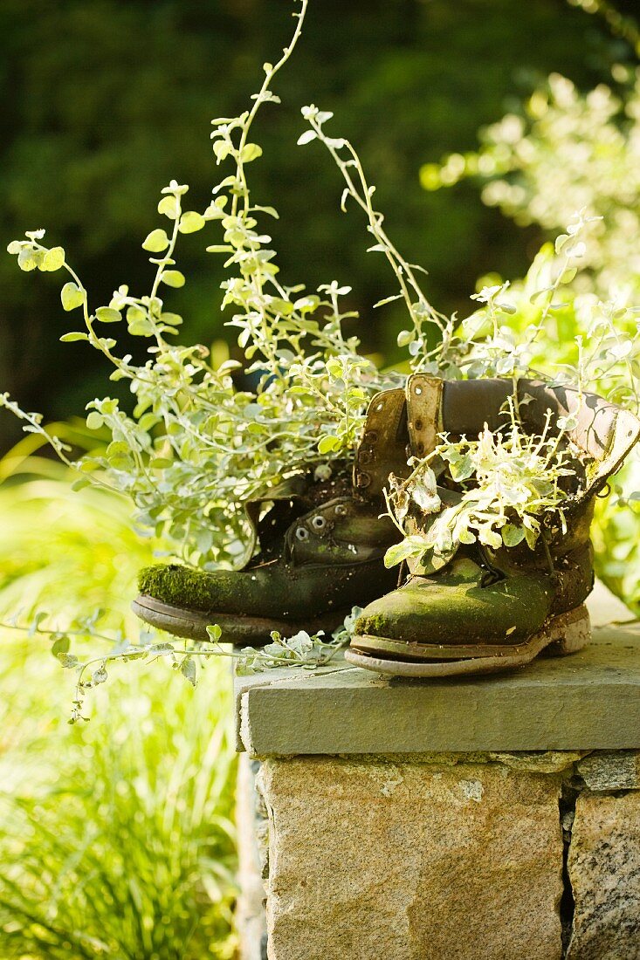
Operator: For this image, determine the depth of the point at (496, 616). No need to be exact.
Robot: about 129 centimetres
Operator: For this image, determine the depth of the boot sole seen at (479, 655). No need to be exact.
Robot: about 130 centimetres
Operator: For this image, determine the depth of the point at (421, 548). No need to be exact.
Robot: about 131 centimetres
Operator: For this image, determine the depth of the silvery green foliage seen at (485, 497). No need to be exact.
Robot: about 129 centimetres
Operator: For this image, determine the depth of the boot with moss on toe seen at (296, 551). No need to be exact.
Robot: about 147 centimetres
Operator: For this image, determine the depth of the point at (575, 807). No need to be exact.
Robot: about 137 centimetres
